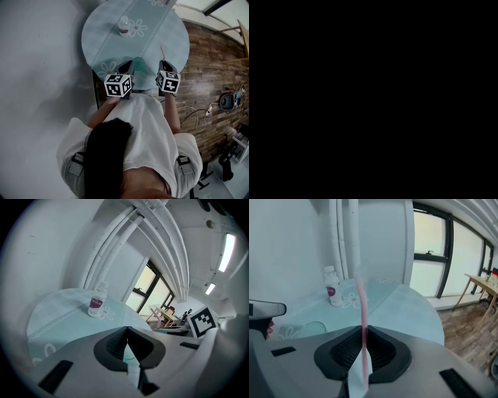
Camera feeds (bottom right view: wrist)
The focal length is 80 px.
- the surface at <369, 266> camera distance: 85 cm
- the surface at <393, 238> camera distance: 68 cm
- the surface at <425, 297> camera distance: 147 cm
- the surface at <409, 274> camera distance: 90 cm
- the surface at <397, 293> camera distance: 46 cm
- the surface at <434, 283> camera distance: 130 cm
